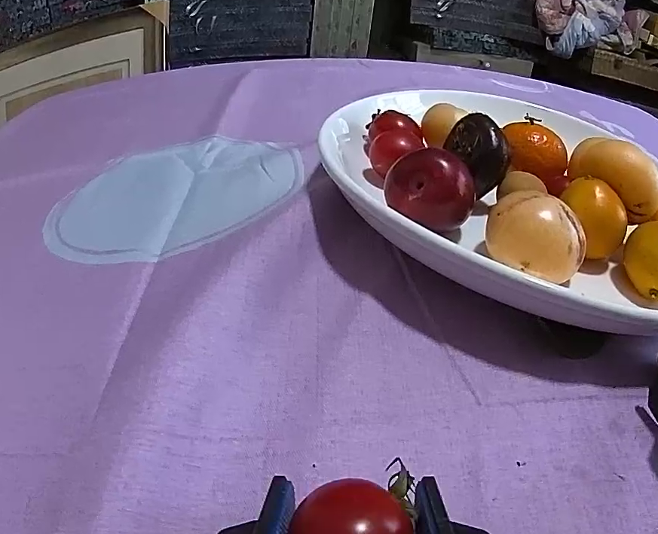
I'm trying to tell which is farther from the camera, the purple cloth at [127, 387] or the spot at pixel [470, 530].
[a] the purple cloth at [127, 387] [b] the spot at pixel [470, 530]
Answer: a
I'm trying to tell which is farther from the camera, the spot at pixel [191, 457] or the spot at pixel [280, 111].
[a] the spot at pixel [280, 111] [b] the spot at pixel [191, 457]
Answer: a
I'm trying to tell which is farther from the camera, the spot at pixel [408, 414] or the spot at pixel [215, 192].
[a] the spot at pixel [215, 192] [b] the spot at pixel [408, 414]
Answer: a
I'm trying to tell which is farther from the camera, the spot at pixel [379, 522] or the spot at pixel [172, 159].
[a] the spot at pixel [172, 159] [b] the spot at pixel [379, 522]
Answer: a
If I drew a straight line from the purple cloth at [127, 387] to the spot at pixel [280, 111], how long would it be?
[a] 38 millimeters [b] 308 millimeters [c] 154 millimeters [d] 77 millimeters
Answer: b
